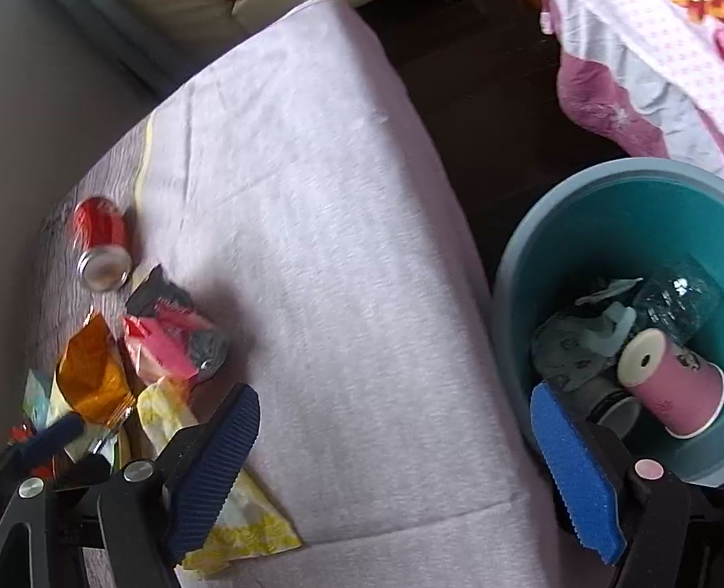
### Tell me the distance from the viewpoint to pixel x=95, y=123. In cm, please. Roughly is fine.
Approximately 82 cm.

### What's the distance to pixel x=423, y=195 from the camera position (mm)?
About 252 mm.

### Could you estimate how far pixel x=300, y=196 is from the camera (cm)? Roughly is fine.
28 cm from the camera.

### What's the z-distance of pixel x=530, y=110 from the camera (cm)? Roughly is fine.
It's 81 cm away.

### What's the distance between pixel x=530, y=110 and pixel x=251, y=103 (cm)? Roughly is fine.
Around 71 cm, point to point.

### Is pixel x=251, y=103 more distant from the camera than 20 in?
Nope

